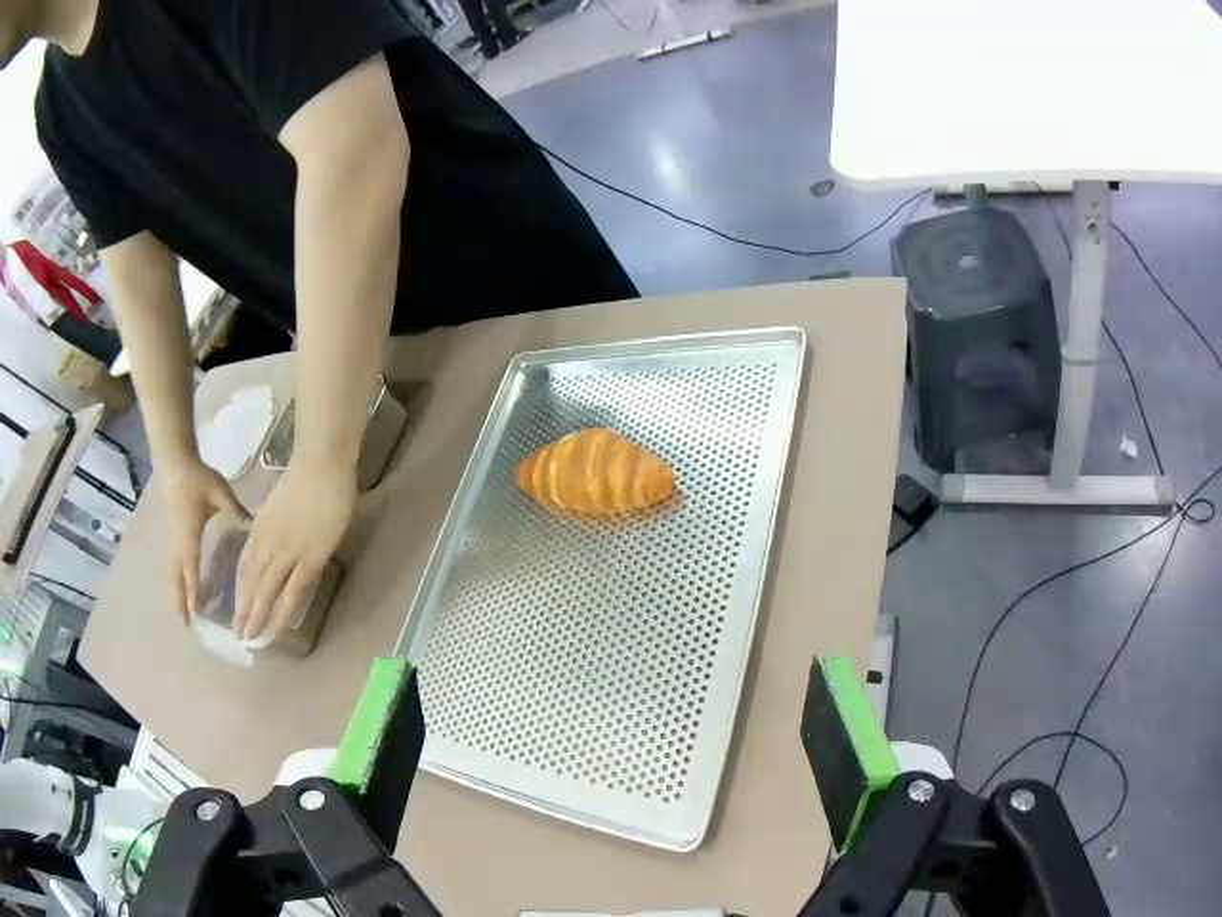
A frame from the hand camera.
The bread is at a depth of 52.9 cm.
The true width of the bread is 7.2 cm.
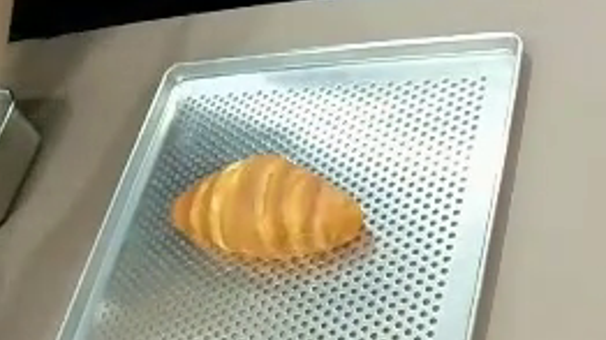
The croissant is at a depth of 52.9 cm.
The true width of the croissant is 7.2 cm.
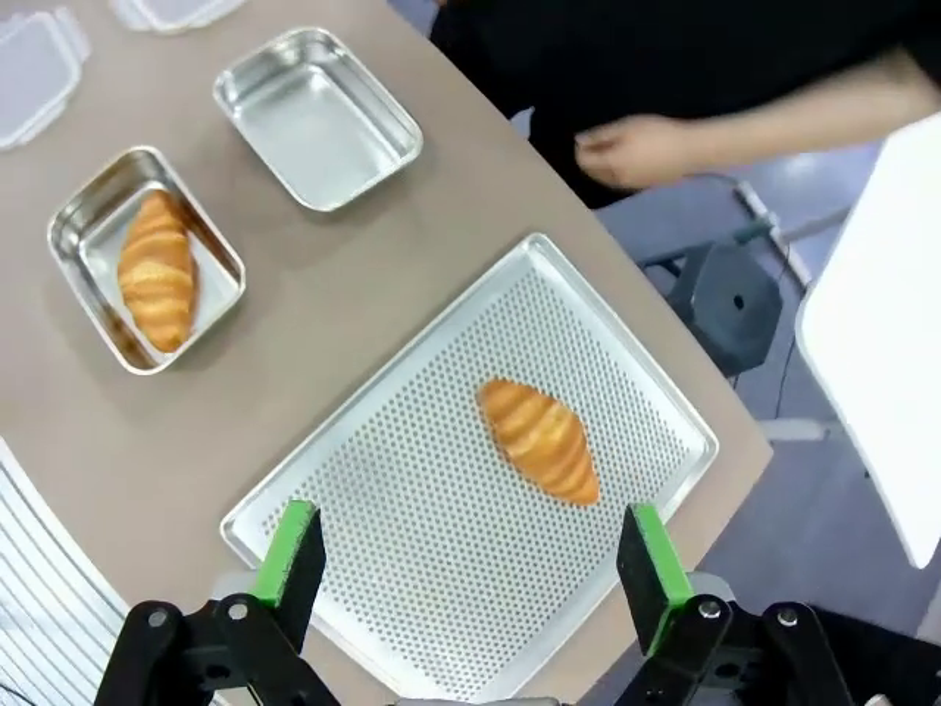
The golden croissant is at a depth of 44.3 cm.
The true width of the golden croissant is 7.0 cm.
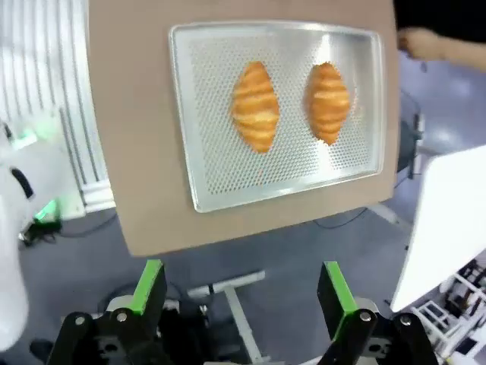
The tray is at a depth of 41.9 cm.
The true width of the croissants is 7.3 cm.
